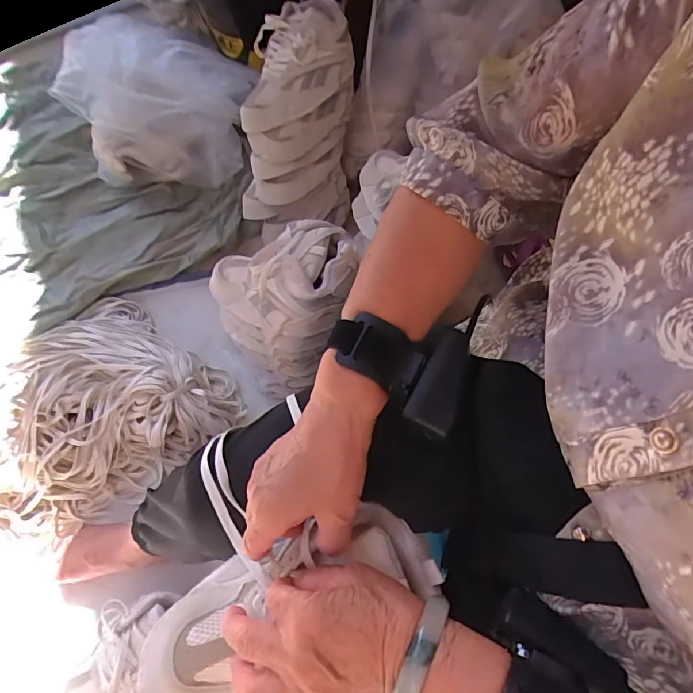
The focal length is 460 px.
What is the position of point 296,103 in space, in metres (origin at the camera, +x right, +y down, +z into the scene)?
(-0.082, -0.404, 0.763)

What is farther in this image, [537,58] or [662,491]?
[537,58]

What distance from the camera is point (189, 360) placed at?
0.815 meters

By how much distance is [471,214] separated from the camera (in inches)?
10.98

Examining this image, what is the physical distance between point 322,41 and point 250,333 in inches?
19.79

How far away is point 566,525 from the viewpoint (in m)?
0.259

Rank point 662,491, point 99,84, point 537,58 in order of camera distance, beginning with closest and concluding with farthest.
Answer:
point 662,491 < point 537,58 < point 99,84

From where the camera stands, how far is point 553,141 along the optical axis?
24.4 centimetres

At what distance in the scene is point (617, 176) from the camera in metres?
0.192

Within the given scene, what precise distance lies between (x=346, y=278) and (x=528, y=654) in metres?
0.390

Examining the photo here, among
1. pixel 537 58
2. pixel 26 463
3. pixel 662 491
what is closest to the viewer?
pixel 662 491

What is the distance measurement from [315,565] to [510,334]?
21.3 centimetres

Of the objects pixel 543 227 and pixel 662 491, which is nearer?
pixel 662 491

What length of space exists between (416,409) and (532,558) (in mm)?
118

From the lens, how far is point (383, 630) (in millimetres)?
253

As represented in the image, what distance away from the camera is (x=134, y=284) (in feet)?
2.995

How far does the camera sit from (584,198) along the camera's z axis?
0.217 metres

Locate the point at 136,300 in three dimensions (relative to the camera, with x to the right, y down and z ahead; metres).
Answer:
(-0.408, -0.090, 0.903)

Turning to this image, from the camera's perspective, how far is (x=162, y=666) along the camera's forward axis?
0.309 meters

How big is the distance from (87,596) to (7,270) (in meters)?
0.651

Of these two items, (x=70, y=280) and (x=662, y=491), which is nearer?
(x=662, y=491)

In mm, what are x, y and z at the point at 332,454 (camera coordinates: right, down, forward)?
(-9, 66, 279)

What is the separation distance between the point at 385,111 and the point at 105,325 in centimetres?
68.4
